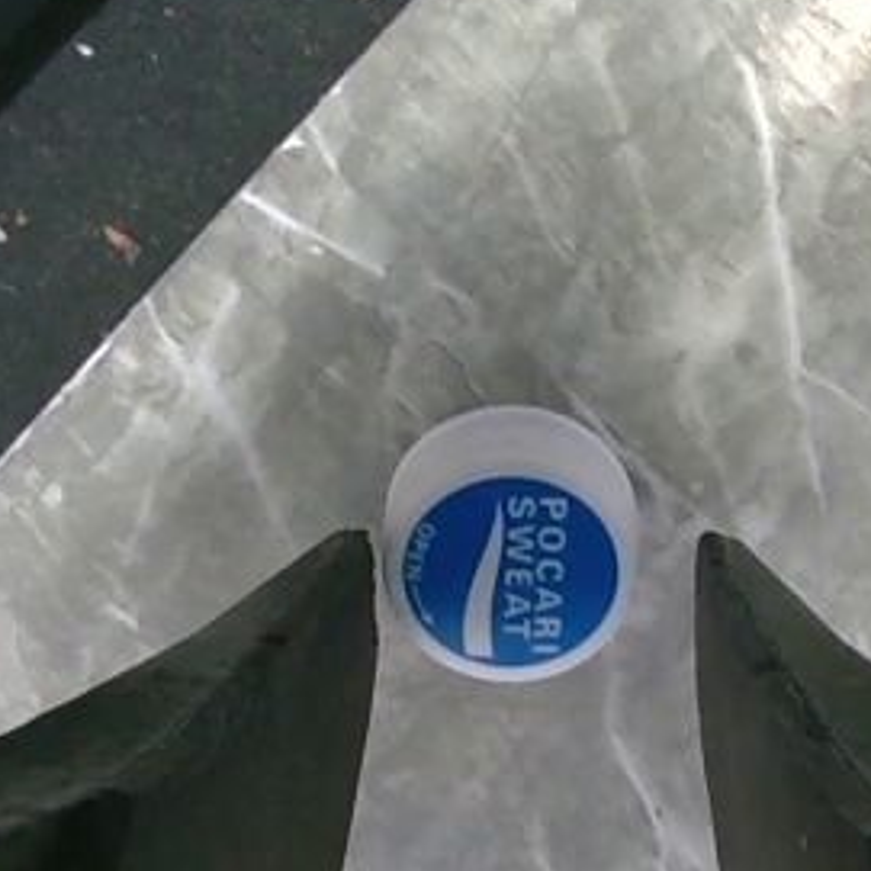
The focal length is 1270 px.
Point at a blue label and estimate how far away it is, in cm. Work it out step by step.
Location: (509, 573)
Endpoints: (403, 573), (618, 573)
Apparent size = 618 - 403 = 215 px
Real size: about 2.3 cm
Depth = focal length * real size / apparent size = 1270 * 2.3 / 215 = 13.6 cm
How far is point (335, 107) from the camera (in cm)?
13.9
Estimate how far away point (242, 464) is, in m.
0.154
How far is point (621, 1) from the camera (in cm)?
13.6
